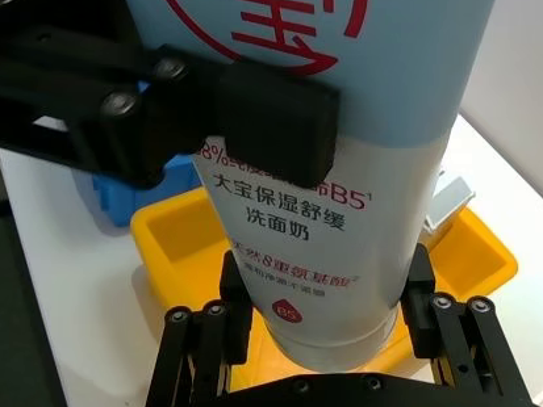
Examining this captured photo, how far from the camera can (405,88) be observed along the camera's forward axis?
8.0cm

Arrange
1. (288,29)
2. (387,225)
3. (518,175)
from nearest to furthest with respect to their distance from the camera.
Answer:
(288,29) → (387,225) → (518,175)

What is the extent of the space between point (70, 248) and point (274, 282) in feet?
1.033

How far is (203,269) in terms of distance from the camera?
1.371 feet

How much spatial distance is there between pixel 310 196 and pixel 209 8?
0.043 metres

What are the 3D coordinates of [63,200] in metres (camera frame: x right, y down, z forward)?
(-0.173, -0.003, 0.443)

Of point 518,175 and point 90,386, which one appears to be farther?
point 518,175

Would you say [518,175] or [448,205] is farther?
[518,175]

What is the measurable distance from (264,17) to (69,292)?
36.4 centimetres

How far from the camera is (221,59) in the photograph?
0.089 metres

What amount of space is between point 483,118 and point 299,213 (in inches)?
20.93

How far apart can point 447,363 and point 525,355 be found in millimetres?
335

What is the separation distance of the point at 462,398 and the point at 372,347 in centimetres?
5.6

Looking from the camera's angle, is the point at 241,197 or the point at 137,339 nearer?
the point at 241,197

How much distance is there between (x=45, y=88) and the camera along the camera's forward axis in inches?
3.31

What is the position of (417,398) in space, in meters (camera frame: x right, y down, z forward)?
(0.032, 0.043, 0.113)

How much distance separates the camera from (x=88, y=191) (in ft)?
1.484

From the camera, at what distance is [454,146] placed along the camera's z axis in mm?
564

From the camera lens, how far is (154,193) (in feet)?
1.356

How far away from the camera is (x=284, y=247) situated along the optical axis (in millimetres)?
128

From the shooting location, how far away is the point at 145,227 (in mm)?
366

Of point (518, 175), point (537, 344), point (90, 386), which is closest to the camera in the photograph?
point (90, 386)

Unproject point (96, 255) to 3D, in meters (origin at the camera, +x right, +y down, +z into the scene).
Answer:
(-0.137, 0.041, 0.416)
